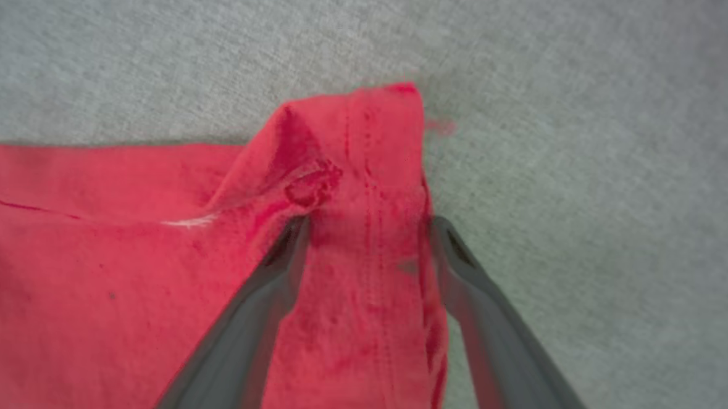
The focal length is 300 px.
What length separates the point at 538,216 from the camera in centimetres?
10.5

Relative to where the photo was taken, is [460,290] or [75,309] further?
[75,309]

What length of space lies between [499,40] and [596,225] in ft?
0.238

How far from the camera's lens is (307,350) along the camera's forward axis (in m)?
0.115

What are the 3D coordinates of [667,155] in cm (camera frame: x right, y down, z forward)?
(10.6, -1.7, 10.2)

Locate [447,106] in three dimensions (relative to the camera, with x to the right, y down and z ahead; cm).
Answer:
(2.7, -3.1, 9.7)

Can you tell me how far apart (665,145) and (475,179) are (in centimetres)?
6.8

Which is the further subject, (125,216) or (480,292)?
(125,216)

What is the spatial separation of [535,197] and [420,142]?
1.79 inches

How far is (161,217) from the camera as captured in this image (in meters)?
0.099

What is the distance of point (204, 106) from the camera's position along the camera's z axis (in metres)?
0.096

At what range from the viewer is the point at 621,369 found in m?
0.121

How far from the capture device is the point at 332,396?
0.119m

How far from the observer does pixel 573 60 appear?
95 mm

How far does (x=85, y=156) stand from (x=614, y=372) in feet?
0.713

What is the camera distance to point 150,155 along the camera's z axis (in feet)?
0.320
